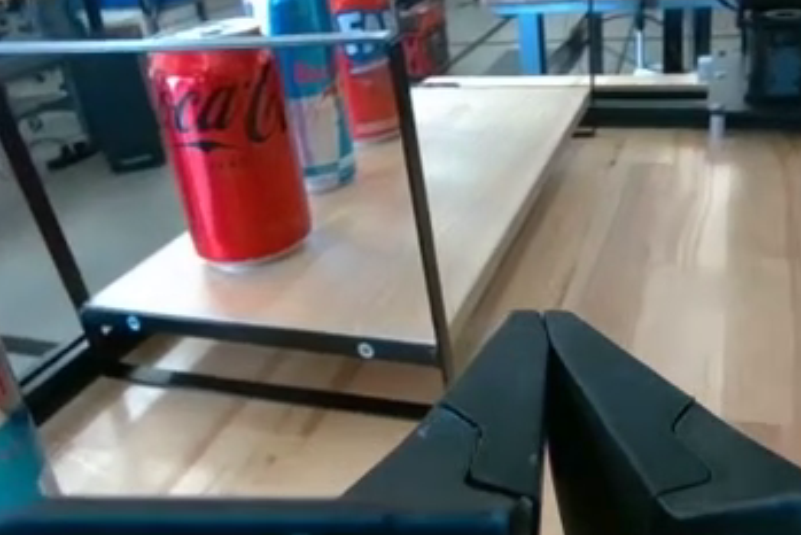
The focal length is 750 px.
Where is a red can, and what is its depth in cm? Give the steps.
Pixel: (214, 86)
Endpoints: (172, 166), (291, 139)
Size in pixels = √((291 − 172)² + (166 − 139)²) = 122 px
Actual size ≈ 6.1 cm
Depth = focal length × actual size ÷ size in pixels = 750 × 6.1 ÷ 122 = 37.5 cm
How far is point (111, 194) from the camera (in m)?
3.08
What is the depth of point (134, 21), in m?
4.19
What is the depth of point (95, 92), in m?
3.29
